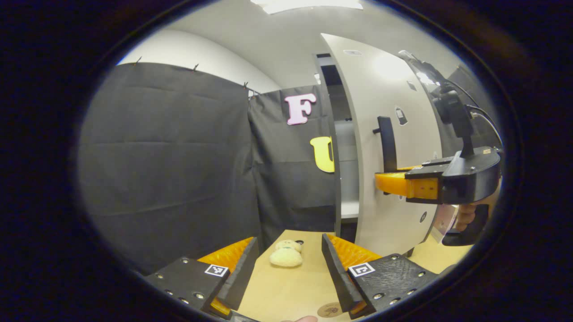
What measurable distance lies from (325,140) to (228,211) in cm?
99.8

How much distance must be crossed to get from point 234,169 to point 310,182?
61.5 cm

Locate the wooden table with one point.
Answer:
(286,291)

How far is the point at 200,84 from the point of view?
2.828 feet

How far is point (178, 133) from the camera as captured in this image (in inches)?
29.58

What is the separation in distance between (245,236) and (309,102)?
1480 mm

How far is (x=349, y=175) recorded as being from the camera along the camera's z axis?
2.508ft

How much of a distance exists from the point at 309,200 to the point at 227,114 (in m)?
1.063

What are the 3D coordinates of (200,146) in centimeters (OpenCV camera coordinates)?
(-61.3, -13.4, 89.4)

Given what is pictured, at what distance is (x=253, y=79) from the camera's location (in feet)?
5.242

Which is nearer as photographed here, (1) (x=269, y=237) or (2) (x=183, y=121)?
(2) (x=183, y=121)

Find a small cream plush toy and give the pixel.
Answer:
[286, 256]

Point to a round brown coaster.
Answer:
[330,309]

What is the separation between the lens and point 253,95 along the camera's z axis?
1.383 meters

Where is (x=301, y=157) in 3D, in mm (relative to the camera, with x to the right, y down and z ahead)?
(127, -52, 1140)

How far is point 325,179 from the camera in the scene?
3.373 feet

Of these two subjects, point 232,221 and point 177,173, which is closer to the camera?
point 177,173

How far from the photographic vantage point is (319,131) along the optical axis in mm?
1133

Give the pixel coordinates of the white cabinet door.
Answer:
(394, 102)

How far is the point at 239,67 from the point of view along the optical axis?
55.52 inches

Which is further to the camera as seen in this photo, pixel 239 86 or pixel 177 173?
pixel 239 86
